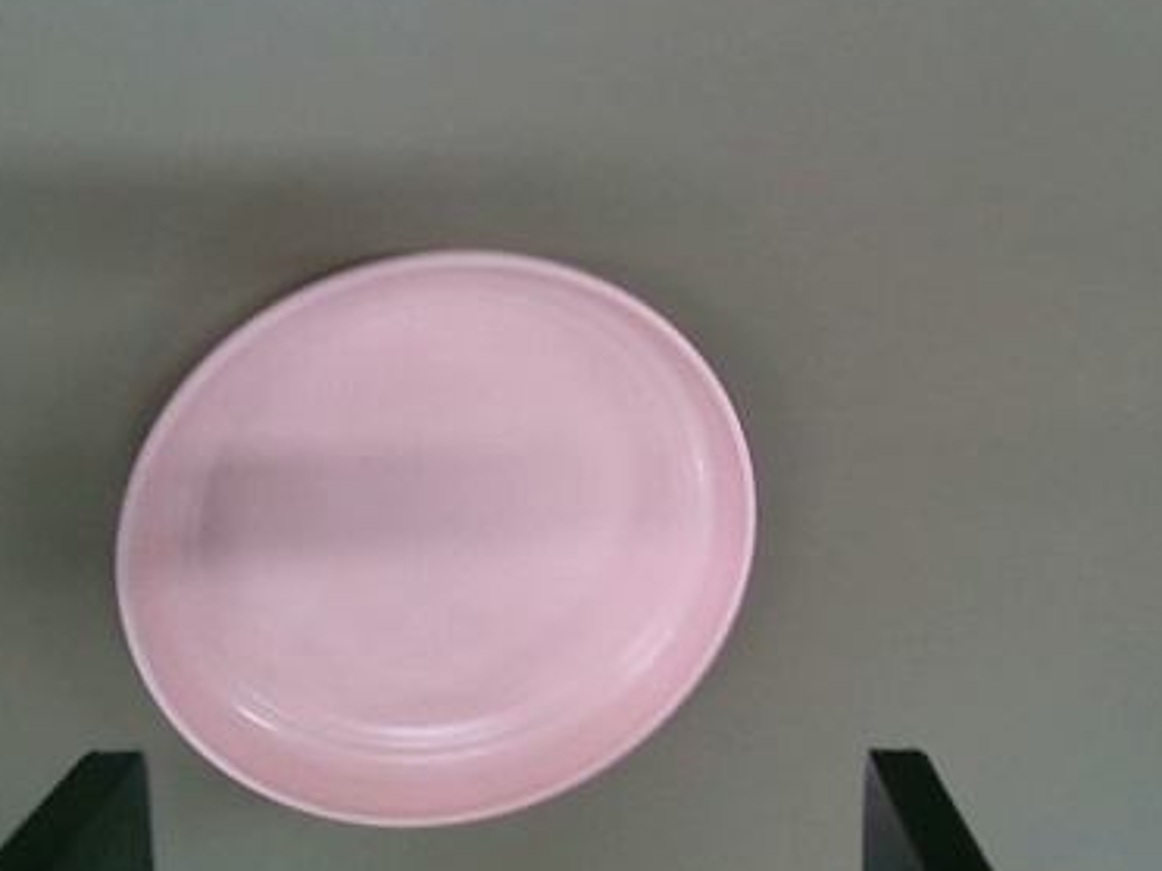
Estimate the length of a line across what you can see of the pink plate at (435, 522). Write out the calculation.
True size ≈ 19.6 cm
Edges: (120, 538), (751, 538)
Apparent size = 751 - 120 = 631 px
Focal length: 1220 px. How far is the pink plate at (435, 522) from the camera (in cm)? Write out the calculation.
Distance from the camera = focal length · true size / apparent size = 1220 · 19.6 / 631 = 37.9 cm
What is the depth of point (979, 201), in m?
0.413
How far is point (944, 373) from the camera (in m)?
0.430
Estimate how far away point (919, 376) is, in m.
0.428
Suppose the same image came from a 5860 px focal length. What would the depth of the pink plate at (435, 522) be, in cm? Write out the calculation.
Distance from the camera = focal length · true size / apparent size = 5860 · 19.6 / 631 = 182.0 cm
